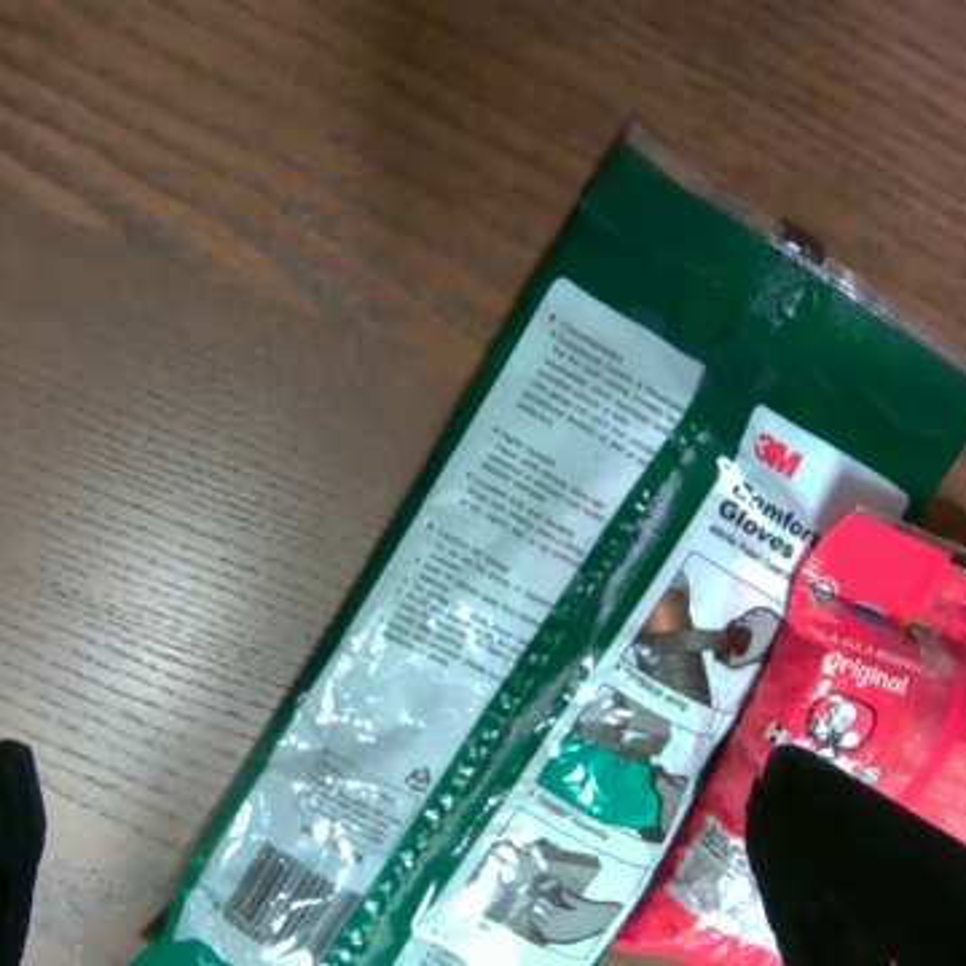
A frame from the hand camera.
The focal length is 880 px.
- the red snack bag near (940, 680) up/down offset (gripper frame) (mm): 88 down
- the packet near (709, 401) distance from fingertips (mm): 190
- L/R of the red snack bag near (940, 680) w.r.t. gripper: right
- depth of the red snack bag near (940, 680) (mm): 249
